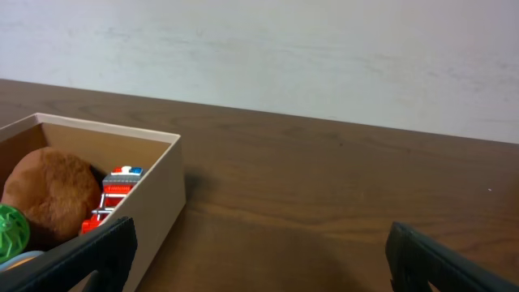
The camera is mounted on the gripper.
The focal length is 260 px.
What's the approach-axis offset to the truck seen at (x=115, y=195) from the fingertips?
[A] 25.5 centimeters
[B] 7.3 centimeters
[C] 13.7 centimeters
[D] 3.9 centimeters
[C]
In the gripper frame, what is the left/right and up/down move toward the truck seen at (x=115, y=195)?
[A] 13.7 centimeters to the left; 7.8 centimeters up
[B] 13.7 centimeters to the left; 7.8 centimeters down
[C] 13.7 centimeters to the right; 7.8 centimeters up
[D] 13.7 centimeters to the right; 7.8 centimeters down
[B]
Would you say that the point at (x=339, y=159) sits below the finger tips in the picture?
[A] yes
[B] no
[B]
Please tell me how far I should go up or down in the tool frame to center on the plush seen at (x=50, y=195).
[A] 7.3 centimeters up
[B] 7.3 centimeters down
[B]
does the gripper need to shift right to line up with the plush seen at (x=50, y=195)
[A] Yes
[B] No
[B]
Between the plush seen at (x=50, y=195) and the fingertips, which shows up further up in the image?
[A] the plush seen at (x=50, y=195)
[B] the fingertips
[A]
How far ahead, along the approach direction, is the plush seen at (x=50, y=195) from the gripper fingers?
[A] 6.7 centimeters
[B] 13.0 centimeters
[B]
